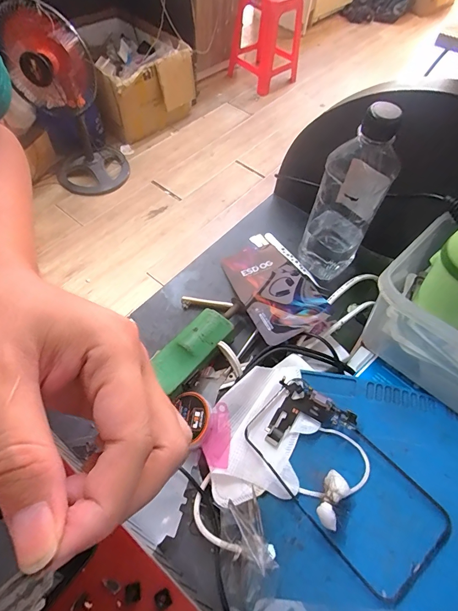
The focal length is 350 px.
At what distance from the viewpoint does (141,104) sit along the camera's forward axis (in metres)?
1.75

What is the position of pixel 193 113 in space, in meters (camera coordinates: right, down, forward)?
(-0.206, -1.112, 2.051)

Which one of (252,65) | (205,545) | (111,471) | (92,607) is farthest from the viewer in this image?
(252,65)

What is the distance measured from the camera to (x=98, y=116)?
68.07 inches

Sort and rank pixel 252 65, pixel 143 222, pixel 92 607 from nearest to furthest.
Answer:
pixel 92 607 → pixel 143 222 → pixel 252 65

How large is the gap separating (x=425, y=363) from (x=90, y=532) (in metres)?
0.27

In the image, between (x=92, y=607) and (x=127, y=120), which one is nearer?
(x=92, y=607)

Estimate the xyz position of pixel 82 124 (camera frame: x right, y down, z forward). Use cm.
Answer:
(-64.6, -79.9, 155.9)

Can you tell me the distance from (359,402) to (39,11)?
165.9 cm

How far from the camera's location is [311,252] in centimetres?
44.1

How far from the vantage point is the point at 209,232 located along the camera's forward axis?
159.0 centimetres

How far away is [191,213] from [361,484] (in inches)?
60.66

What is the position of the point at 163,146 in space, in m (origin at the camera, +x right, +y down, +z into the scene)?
(-0.336, -0.820, 1.821)

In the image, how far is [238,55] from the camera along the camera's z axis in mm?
2252

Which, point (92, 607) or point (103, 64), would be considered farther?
point (103, 64)

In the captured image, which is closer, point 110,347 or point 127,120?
point 110,347

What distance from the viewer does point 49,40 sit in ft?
4.10

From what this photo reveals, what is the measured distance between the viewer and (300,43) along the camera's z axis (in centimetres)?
237.3

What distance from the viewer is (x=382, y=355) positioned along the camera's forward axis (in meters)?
0.32

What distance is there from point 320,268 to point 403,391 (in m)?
0.18

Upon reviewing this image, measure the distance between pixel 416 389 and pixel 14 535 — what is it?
29.4 centimetres

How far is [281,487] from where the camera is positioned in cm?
28.2

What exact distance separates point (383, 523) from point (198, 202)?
63.20 inches
